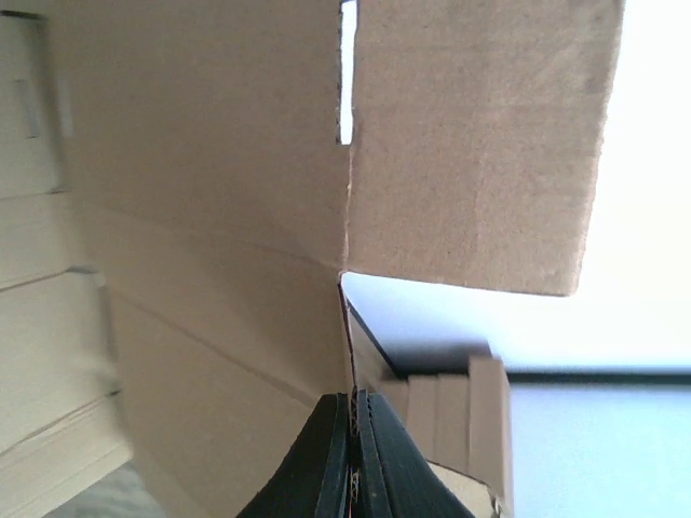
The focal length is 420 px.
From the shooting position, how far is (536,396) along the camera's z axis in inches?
37.36

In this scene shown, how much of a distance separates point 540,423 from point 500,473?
24.7 cm

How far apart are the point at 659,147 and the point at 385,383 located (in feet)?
2.16

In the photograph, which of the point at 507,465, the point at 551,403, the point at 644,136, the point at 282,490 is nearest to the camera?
the point at 282,490

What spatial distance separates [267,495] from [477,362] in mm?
876

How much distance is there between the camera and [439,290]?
751mm

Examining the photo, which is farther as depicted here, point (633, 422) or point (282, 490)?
point (633, 422)

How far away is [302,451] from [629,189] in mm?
552

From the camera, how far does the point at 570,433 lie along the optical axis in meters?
0.88

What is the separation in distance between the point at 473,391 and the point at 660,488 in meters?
0.37

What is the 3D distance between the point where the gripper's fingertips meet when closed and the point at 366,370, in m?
0.78

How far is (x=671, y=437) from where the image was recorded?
81.1 centimetres

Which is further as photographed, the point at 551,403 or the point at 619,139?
the point at 551,403

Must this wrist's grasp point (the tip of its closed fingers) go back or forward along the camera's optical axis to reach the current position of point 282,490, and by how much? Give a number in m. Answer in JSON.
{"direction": "back", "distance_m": 0.040}

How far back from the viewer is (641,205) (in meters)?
0.50

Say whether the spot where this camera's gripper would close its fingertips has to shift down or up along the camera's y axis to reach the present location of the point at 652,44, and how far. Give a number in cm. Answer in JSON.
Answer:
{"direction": "up", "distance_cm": 22.5}

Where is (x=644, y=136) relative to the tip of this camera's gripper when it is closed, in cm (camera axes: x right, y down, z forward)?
(30.3, -16.5, 33.6)

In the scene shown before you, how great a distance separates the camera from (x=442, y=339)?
2.959 feet

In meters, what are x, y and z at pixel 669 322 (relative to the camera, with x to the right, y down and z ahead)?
(0.526, 0.098, 0.687)

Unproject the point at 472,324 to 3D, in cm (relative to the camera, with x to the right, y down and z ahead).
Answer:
(23.9, 12.0, 82.4)

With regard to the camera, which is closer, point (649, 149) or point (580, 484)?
point (649, 149)

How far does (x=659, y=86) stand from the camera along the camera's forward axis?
0.39m

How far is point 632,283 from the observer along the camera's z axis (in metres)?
0.63

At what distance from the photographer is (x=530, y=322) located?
776 mm

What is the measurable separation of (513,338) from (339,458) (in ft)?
2.79

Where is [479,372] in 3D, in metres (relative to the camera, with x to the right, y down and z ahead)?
(0.262, 0.222, 0.849)

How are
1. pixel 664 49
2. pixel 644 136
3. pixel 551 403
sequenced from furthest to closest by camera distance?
pixel 551 403, pixel 644 136, pixel 664 49
